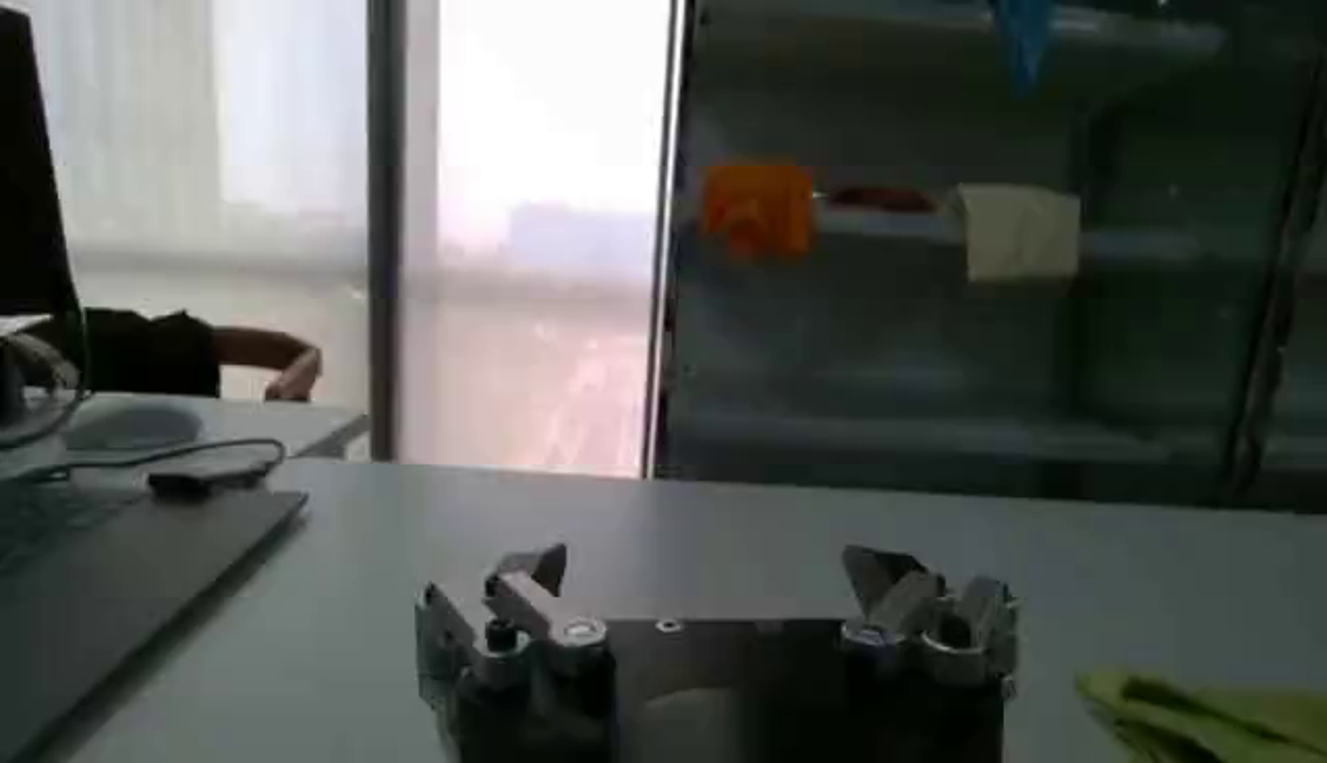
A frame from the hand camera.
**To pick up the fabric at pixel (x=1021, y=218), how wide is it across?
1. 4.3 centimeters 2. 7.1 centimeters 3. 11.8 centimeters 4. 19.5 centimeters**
4.

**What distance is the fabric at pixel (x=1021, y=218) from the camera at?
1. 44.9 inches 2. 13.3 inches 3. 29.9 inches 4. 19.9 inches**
1.

